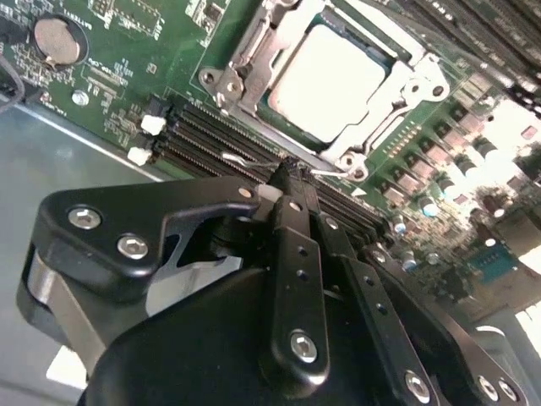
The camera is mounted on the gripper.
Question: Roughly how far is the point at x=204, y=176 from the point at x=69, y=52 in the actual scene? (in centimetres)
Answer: About 8.7 cm, straight-line.

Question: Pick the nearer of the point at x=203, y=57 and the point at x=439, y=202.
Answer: The closer one is the point at x=203, y=57.

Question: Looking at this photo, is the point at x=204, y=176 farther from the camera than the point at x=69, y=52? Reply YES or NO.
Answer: YES

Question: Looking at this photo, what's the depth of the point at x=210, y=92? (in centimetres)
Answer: Estimated at 16.5 cm.

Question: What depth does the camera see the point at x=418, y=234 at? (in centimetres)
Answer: Approximately 20.8 cm.

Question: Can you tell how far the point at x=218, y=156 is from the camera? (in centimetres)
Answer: Somewhere near 18.5 cm.

